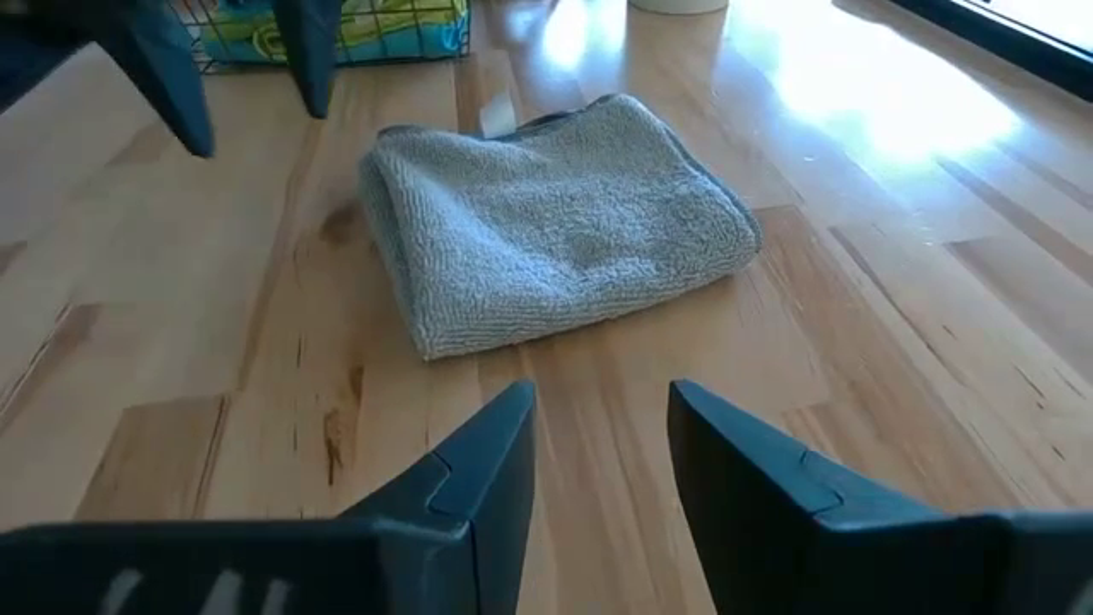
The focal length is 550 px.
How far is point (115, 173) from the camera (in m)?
0.325
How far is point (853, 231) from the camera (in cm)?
27.2
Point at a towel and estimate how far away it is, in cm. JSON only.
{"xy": [552, 224], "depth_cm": 26.4}
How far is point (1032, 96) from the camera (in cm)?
37.2
